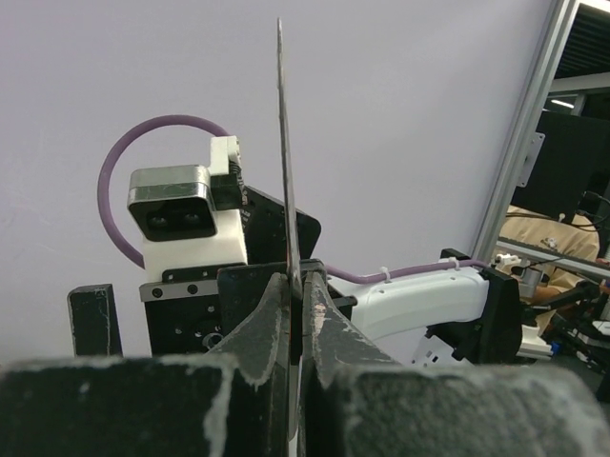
- What distance separates point (105,309) from the camera?
Options: 8in | 5in
- 8in
- In this picture, how far from the camera is point (470,137)?
Options: 29in | 13in
- 29in
- Looking at this photo, would you say point (259,48) is nearer to the camera than point (582,66)?
Options: No | Yes
- Yes
- Is point (485,88) or is point (301,225) the farther one from the camera?
Options: point (485,88) | point (301,225)
- point (485,88)
- Please report the distance between the lens and point (339,280).
Options: 1in | 3in | 16in | 7in
- 16in
